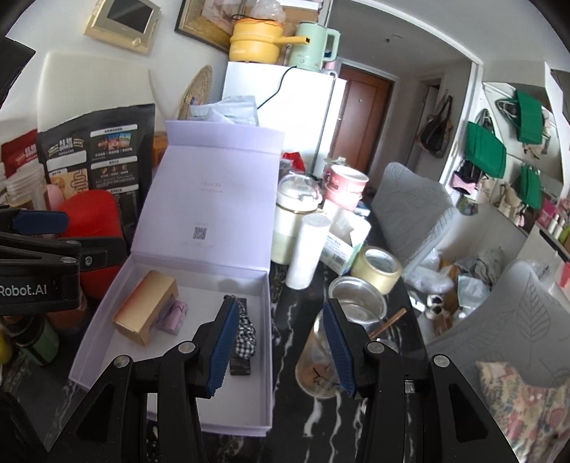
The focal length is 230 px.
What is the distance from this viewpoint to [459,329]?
1.266 feet

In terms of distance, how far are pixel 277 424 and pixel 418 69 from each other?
333.9cm

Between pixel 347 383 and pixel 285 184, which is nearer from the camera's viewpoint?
pixel 347 383

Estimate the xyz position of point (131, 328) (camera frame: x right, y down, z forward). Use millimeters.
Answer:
(-174, 108, 200)

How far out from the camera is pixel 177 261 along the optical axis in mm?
311

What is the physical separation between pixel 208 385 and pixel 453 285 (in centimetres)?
189.2

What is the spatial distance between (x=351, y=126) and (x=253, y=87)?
9.949 ft

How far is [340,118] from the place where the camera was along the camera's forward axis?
10.870ft

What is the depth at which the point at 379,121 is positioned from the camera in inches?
126.62

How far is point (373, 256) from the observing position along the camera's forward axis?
1.534 ft

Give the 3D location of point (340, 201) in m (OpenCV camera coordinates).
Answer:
(0.116, -0.064, 0.465)

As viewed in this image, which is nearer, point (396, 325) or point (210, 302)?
point (210, 302)

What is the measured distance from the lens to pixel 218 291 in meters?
0.34

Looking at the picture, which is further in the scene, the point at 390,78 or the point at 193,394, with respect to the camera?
the point at 390,78

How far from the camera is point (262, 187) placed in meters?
0.38

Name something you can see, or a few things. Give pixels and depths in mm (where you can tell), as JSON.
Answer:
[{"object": "gold box", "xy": [145, 311], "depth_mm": 225}, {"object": "spoon", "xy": [389, 323], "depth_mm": 213}, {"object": "metal bowl", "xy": [357, 301]}, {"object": "tape roll", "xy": [377, 270]}, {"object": "white cylinder", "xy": [307, 249], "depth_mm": 355}]

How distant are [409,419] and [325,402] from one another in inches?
5.28

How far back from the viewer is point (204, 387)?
0.06 meters
